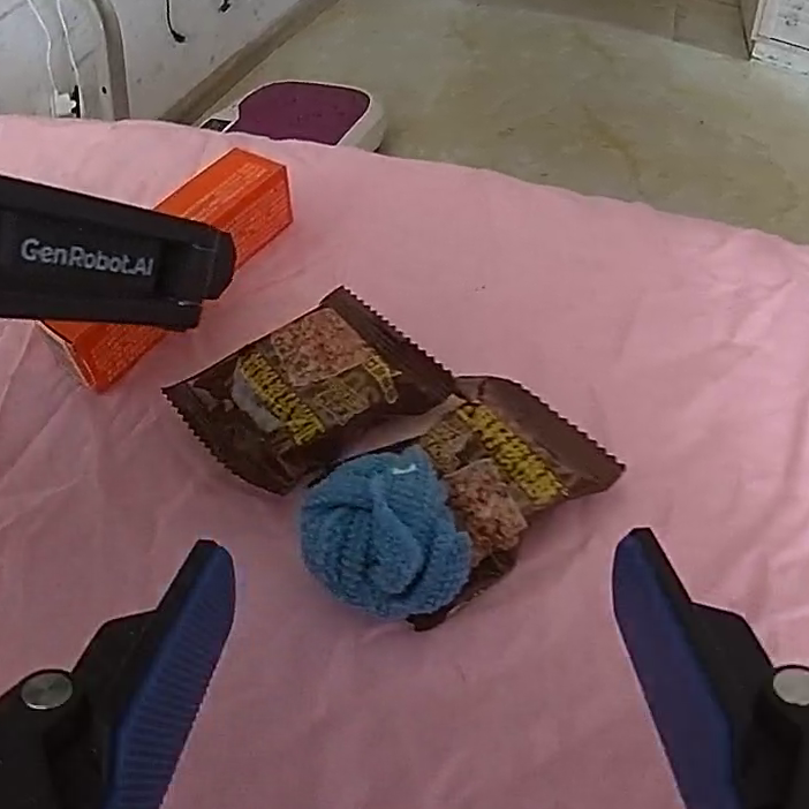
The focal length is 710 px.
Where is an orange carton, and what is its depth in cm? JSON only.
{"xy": [243, 198], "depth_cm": 20.6}
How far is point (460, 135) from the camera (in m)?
1.632
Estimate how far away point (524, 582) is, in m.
0.149
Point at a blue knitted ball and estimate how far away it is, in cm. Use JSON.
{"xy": [378, 531], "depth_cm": 12.4}
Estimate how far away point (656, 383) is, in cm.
18.0
